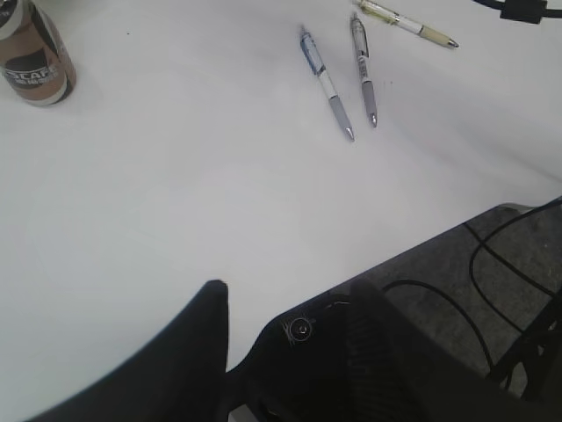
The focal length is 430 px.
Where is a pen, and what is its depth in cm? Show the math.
Pixel: (307, 43)
Opposite edges: (301, 31), (351, 140)
Apparent size = √((351 - 301)² + (140 - 31)²) = 120 px
Physical size ≈ 14.3 cm
Distance = focal length × physical size / apparent size = 430 × 14.3 / 120 = 51.2 cm
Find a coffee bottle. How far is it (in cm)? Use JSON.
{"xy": [36, 65], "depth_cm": 35.8}
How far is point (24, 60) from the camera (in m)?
0.347
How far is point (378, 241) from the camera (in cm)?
46.5
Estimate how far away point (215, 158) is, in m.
0.446
